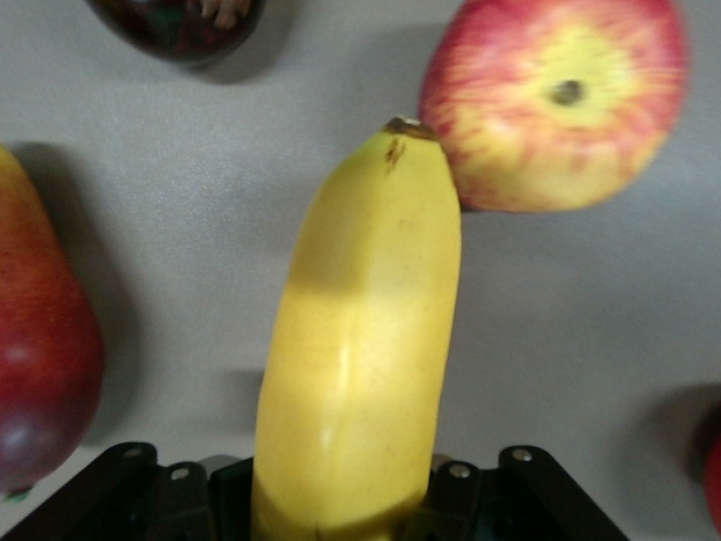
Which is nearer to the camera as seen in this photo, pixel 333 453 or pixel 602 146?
pixel 333 453

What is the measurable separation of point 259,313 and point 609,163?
136 millimetres

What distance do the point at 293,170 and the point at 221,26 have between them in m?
0.058

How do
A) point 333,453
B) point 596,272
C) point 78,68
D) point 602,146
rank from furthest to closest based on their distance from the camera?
point 596,272 > point 78,68 > point 602,146 > point 333,453

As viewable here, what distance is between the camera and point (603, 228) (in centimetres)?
18.6

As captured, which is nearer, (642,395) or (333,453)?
(333,453)

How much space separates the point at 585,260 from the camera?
188 millimetres

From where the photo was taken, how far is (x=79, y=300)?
0.508ft

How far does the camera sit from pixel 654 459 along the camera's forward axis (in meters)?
0.202

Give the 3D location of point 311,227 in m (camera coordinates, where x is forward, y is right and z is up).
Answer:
(0.112, -0.012, 0.011)

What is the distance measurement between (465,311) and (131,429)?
153mm

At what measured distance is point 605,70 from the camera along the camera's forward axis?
114 mm

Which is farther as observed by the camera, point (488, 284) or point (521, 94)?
point (488, 284)

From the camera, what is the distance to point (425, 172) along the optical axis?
0.366ft

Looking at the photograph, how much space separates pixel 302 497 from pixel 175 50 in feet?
0.428

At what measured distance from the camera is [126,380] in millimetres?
189

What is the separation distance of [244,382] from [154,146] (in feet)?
0.335

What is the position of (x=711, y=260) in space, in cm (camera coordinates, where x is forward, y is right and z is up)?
(18.9, 15.1, 0.5)

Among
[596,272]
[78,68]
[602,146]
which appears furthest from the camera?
[596,272]

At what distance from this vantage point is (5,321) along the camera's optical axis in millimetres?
133

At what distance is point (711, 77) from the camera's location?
177 mm

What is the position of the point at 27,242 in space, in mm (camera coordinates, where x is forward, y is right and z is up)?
(144, -106, 9)

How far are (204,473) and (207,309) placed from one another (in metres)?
0.085
